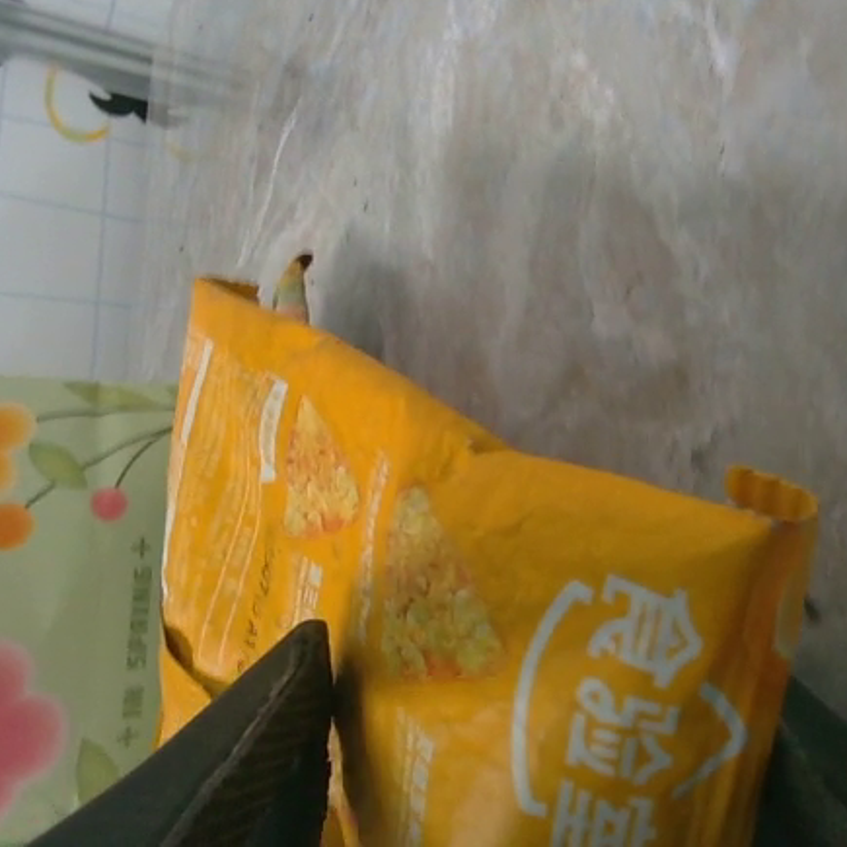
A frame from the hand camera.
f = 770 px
**Question:** If the yellow packet at column 561, row 637 were packed so it is in the same image column as the green packet at column 16, row 491, would that mean pushing it left?
**Answer:** yes

**Question:** Would nudging the yellow packet at column 561, row 637 rightward in the camera's view give it more room from the green packet at column 16, row 491?
**Answer:** yes

